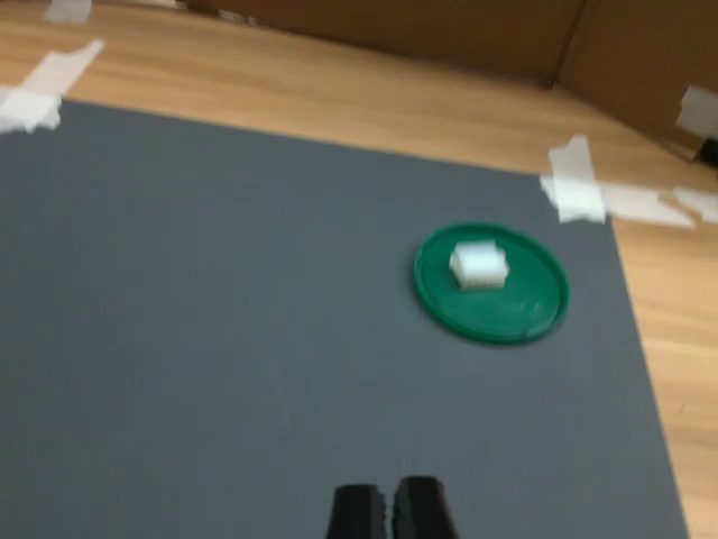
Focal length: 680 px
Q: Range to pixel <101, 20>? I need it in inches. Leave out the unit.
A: 21.0
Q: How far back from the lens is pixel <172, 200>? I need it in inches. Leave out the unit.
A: 15.8
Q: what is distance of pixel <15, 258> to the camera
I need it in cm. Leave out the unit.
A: 35.6
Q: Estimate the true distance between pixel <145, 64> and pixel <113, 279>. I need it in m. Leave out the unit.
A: 0.213
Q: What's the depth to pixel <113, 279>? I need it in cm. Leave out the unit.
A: 35.5
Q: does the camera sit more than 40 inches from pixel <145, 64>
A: no
